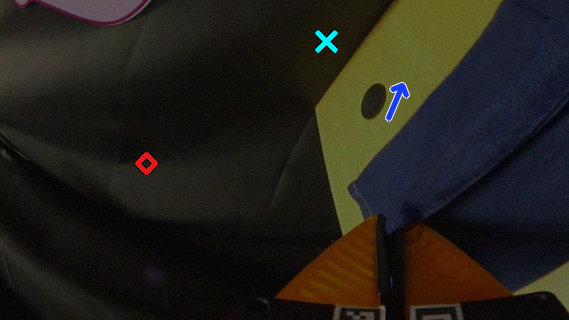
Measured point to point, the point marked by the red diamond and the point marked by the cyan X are 480 millimetres apart.
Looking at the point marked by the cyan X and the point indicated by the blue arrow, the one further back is the point marked by the cyan X.
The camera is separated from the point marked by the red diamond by 665 millimetres.
